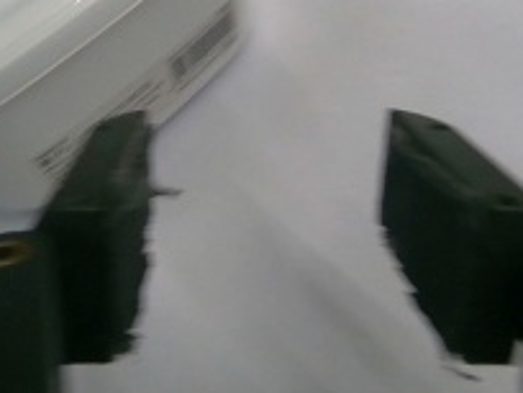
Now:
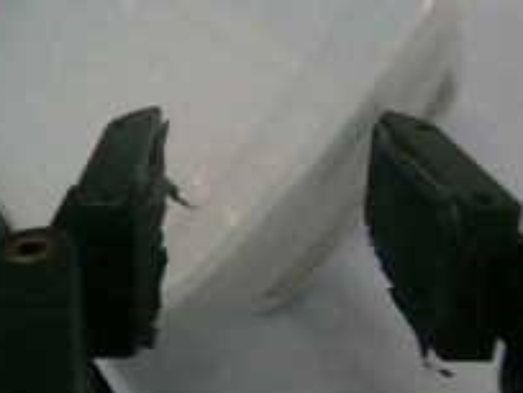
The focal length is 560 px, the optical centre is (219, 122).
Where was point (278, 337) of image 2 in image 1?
hidden
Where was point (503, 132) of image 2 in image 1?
[283, 77]
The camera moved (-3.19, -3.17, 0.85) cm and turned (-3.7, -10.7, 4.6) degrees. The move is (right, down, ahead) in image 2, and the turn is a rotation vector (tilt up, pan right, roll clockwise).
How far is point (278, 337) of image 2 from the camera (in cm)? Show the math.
In image 1: hidden, so can't triangulate
Depth by eye ≈ 16.0 cm
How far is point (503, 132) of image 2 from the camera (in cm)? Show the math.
In image 1: (283, 77)
Lens distortion: small
Without the rotation = (283, 77) rotated by (3.7, 10.7, -4.6) degrees = (388, 28)
Shift in x = 388 - 503 = -115 px
Pixels from centre = 388 - 219 = 169 px
Depth = (focal length × move right - pixels from centre × move ahead) / shift = (560 × (-3.19) - 169 × 0.85) / (-115) = (-1786.4 - 143.65) / (-115) = -1930.05 / (-115) = 16.8 cm
